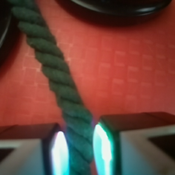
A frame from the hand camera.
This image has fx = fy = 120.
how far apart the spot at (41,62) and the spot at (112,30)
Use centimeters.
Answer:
about 4.6 cm
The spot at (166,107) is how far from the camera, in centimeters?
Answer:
about 6.8 cm
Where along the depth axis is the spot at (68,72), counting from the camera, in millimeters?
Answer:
about 66 mm
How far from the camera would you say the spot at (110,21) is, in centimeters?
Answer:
about 7.2 cm
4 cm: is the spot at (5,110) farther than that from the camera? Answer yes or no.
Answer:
yes
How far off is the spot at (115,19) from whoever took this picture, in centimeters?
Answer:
about 6.9 cm
